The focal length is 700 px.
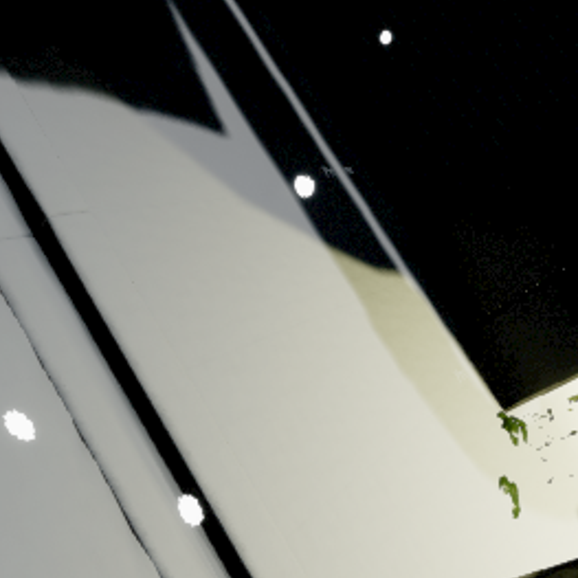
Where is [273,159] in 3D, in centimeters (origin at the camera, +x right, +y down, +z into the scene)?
(-17, -125, 698)

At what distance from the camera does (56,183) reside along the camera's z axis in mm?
4634

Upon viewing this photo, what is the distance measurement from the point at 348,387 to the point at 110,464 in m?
2.35

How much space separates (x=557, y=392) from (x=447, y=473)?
3856 mm

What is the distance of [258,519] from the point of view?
4.27 meters

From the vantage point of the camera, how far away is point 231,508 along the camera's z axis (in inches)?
164

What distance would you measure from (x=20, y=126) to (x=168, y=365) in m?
1.89

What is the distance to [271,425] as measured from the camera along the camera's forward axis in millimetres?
4854

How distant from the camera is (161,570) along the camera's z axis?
389 cm

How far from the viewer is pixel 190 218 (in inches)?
216

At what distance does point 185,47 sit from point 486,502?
5124 millimetres

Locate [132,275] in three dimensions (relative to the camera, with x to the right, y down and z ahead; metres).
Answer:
(-1.06, -0.08, 4.70)

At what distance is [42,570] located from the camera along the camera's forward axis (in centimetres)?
346

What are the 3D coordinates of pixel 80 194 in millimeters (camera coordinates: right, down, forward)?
(-1417, -628, 4727)

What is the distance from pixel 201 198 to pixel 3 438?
2.69 m

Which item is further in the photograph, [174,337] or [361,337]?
[361,337]

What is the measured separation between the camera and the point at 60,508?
371 cm

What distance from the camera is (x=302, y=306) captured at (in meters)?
5.95

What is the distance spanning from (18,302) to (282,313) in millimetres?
2187
